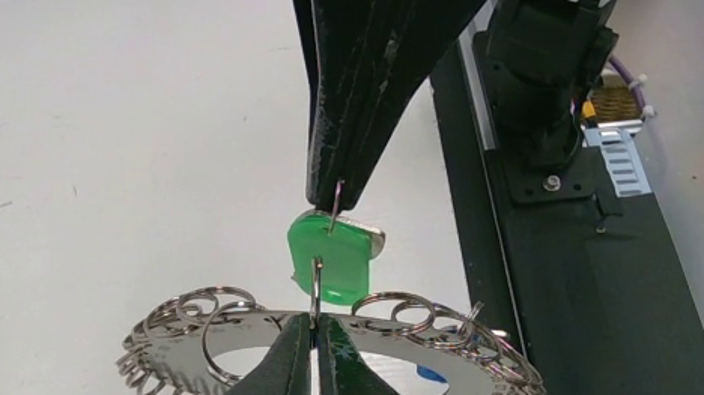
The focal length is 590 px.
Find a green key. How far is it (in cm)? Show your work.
Position in the image: (345, 245)
Edge pixels: (290, 245), (369, 270)
Size in pixels = √((369 − 290)² + (270 − 245)²) = 83 px
True size ≈ 2.4 cm
Depth = focal length × true size / size in pixels = 590 × 2.4 / 83 = 17.1 cm
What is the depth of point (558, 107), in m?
0.49
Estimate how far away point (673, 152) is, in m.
0.51
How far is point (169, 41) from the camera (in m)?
0.63
